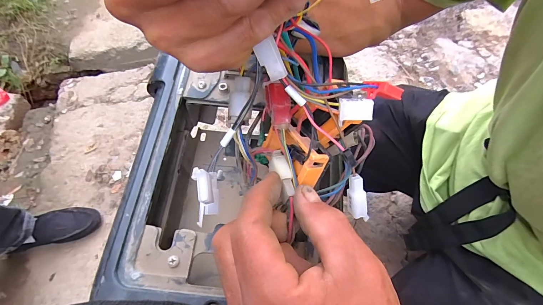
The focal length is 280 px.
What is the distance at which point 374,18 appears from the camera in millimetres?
286

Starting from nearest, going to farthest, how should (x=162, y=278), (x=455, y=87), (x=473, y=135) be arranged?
(x=162, y=278), (x=473, y=135), (x=455, y=87)

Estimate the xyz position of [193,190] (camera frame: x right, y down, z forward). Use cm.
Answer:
(-8.5, 4.1, 31.1)

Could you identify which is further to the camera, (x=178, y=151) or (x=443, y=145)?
(x=443, y=145)

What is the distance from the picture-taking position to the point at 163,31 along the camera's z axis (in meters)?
0.133

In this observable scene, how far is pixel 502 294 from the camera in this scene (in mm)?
350

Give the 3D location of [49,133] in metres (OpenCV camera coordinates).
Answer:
(-0.792, -0.067, 1.016)

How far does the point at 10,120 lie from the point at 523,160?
151.7cm

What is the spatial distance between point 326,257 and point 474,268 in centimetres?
35.1

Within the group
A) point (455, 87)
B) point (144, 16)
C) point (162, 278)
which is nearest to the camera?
point (144, 16)

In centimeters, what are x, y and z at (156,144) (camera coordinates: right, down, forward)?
(-10.2, -0.7, 25.2)

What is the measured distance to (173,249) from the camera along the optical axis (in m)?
0.217

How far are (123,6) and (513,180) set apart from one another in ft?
1.227

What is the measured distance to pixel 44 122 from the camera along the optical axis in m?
1.052

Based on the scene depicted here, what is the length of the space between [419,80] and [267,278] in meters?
1.108

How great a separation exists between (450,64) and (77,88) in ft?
4.670

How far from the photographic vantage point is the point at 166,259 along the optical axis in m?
0.213

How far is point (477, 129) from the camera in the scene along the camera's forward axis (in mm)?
426

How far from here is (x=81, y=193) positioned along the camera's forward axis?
866 mm

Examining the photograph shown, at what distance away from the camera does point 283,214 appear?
0.619 feet

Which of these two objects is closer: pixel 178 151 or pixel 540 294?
pixel 178 151

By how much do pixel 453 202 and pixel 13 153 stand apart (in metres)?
1.330

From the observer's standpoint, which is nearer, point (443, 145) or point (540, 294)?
point (540, 294)
